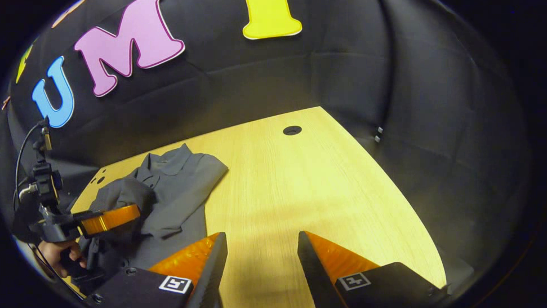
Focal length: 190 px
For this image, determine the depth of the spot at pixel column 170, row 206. 0.315 m
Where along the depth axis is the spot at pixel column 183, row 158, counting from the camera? 0.518 m
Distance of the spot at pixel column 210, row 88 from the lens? 0.516 m
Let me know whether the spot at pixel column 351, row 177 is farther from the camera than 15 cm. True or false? true
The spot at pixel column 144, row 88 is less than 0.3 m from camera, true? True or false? false
